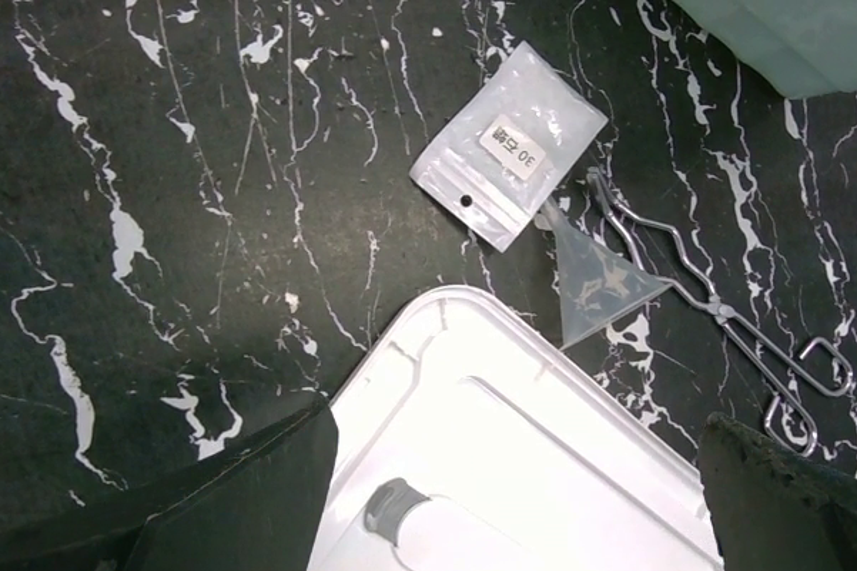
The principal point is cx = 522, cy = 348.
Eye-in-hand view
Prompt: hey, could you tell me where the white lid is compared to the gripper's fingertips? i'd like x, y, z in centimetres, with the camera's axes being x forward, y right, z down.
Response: (17.4, 0.7, 9.9)

